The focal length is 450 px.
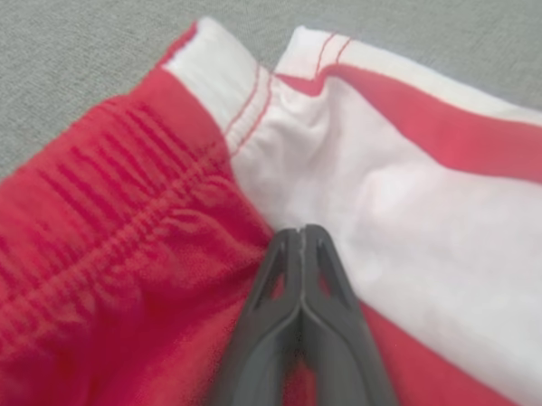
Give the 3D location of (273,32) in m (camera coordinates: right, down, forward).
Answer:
(0.001, -0.070, 0.176)

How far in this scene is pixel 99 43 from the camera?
189mm

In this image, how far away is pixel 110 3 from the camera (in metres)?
0.21

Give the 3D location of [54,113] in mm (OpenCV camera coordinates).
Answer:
(-78, -32, 160)

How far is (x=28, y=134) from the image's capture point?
0.15 meters

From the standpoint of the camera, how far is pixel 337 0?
0.602ft

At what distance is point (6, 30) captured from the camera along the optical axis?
8.28 inches

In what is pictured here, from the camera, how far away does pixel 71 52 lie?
188mm

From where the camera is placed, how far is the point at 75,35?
19.7 centimetres

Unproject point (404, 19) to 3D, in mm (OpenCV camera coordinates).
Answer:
(53, -72, 167)

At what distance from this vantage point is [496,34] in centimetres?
15.1

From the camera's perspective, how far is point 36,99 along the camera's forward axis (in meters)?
0.17
